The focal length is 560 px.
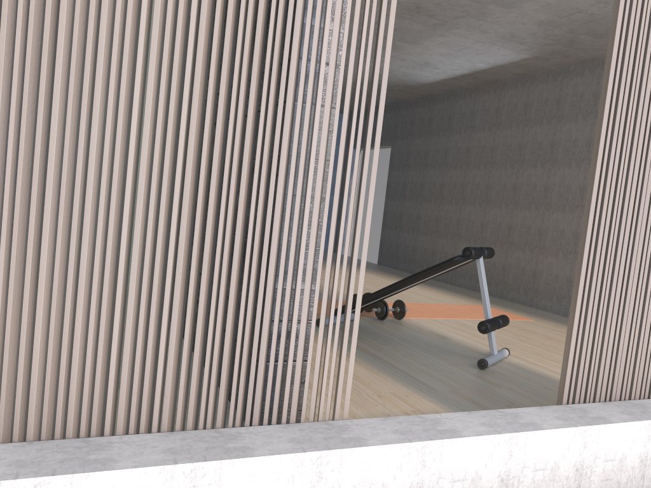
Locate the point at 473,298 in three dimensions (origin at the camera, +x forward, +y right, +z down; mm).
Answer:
(6779, 1777, 654)

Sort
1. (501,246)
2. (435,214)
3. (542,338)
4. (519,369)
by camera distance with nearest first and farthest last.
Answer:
(519,369) → (542,338) → (501,246) → (435,214)

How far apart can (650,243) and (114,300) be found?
2.03 metres

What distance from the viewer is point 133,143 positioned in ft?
4.61

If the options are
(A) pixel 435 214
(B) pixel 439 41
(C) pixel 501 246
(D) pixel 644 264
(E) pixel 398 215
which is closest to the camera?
(D) pixel 644 264

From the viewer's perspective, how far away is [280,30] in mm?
1534

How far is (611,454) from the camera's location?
199 cm

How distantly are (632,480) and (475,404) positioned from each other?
86cm

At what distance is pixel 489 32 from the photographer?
5518mm

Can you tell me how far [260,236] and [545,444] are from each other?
1156 millimetres

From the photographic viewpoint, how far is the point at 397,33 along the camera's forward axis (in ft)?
19.2

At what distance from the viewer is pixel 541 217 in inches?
256

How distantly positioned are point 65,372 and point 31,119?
0.62 m

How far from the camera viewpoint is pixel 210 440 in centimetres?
148

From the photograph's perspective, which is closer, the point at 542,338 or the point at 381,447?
the point at 381,447

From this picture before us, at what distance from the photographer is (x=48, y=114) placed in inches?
53.0

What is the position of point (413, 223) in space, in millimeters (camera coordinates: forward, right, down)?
(8871, 1385, -315)

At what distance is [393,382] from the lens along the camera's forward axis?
3.04 metres

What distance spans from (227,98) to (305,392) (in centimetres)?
88

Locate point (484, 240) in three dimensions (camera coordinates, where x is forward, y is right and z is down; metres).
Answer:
(7.36, 2.08, -0.05)

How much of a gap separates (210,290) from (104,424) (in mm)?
447

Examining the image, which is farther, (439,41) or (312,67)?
(439,41)

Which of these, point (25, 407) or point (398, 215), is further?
point (398, 215)
